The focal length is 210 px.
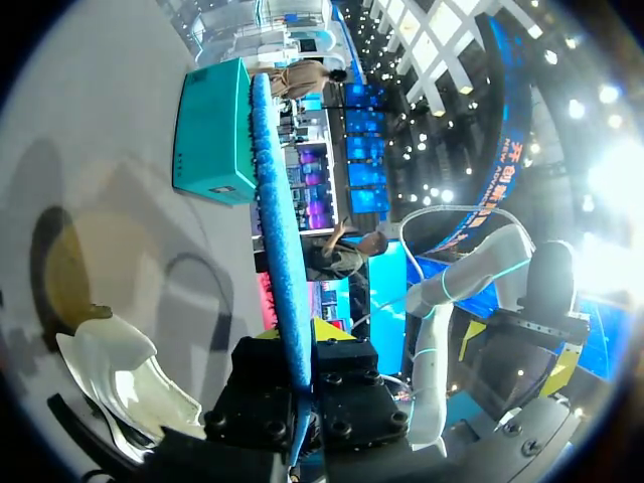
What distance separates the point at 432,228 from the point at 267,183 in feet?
18.624

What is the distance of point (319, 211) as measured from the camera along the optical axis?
5.599 metres

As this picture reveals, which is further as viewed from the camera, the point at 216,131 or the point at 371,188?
the point at 371,188

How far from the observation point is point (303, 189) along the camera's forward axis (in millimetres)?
5518

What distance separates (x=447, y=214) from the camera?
430.8 centimetres

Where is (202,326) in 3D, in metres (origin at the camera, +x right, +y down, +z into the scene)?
(-0.256, 0.194, 0.407)

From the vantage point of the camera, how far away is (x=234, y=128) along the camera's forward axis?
1.103ft

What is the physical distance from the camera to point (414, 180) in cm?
533.3

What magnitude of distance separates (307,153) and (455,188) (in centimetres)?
388.7

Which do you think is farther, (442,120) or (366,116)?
(366,116)

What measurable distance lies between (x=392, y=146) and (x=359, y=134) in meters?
1.060

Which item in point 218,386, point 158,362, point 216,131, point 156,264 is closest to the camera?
point 158,362

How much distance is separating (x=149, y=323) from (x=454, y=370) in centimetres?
619.4

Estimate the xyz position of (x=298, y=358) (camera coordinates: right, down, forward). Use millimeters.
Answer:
(-6, 41, 66)

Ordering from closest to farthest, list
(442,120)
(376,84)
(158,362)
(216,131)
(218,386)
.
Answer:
(158,362)
(216,131)
(218,386)
(442,120)
(376,84)

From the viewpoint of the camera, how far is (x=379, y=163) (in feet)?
18.672

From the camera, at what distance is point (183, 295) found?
1.163 feet

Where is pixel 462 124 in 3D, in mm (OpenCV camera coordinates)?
(3182, -2529, 3276)

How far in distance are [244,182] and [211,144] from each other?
0.362 feet

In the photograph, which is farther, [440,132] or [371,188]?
[371,188]

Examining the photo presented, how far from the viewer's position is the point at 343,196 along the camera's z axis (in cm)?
573.9

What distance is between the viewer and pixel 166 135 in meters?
0.298

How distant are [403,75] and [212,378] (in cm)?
709.3
